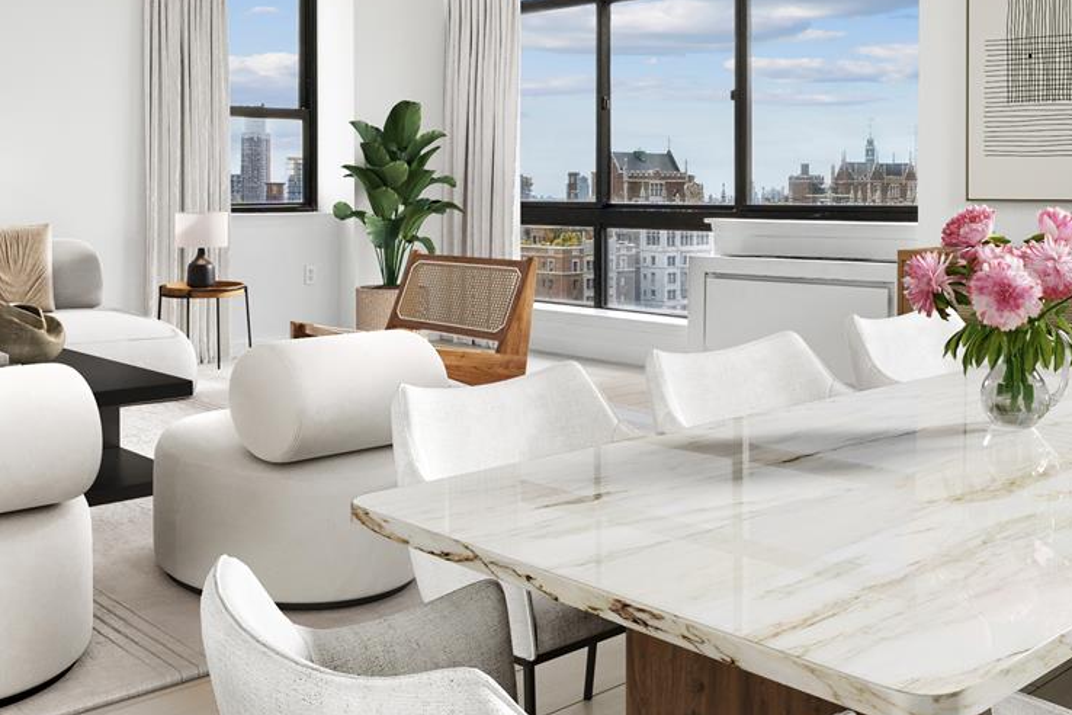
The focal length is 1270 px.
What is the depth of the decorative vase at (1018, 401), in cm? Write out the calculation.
Opposite edges: (977, 372), (1070, 376)
Physical size ~ 15.5 cm
Apparent size = sqrt((1070 - 977)**2 + (376 - 372)**2) = 93 px
Depth = focal length * physical size / apparent size = 1270 * 15.5 / 93 = 211.7 cm
